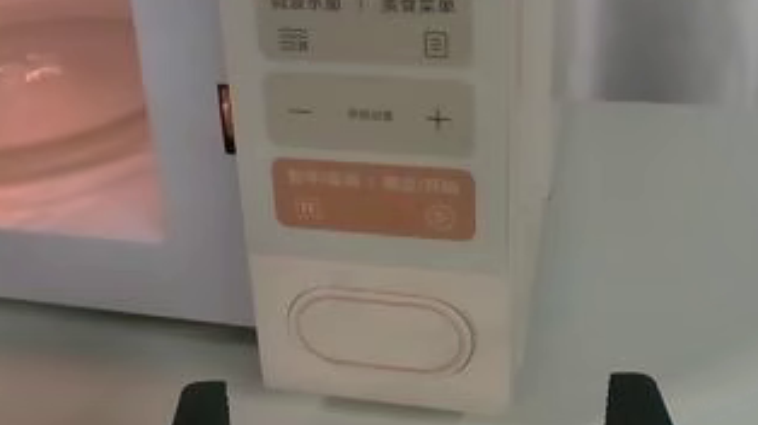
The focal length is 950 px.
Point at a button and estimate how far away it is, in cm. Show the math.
Location: (351, 327)
Edges: (290, 320), (474, 340)
Size in pixels = √((474 - 290)² + (340 - 320)²) = 185 px
Actual size ≈ 5.7 cm
Depth = focal length × actual size / size in pixels = 950 × 5.7 / 185 = 29.3 cm
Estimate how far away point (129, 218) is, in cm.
34.5
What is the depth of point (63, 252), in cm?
34.2
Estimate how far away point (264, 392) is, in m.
0.328
